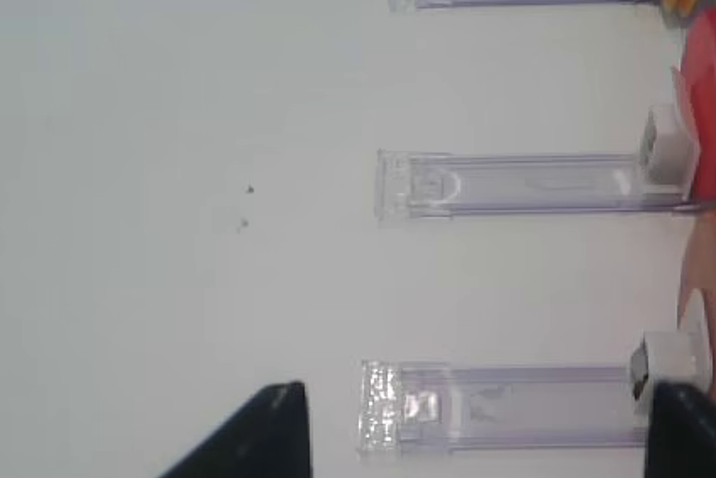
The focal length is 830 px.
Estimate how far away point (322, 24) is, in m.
0.473
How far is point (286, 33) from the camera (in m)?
0.469
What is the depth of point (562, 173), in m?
0.403
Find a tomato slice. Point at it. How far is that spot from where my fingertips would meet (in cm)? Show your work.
Where the fingertips would meet: at (479, 414), depth ≈ 12.1 cm
Tomato slice: at (713, 41), depth ≈ 34.1 cm
Ahead = object depth - fingertip depth = 34.1 - 12.1 = 22.0 cm
Right of the fingertips ≈ 9.8 cm
Down from the fingertips ≈ -10.2 cm
Distance = sqrt(ahead^2 + right^2 + down^2) = sqrt(22.0^2 + 9.8^2 + (-10.2)^2) = 26.2 cm
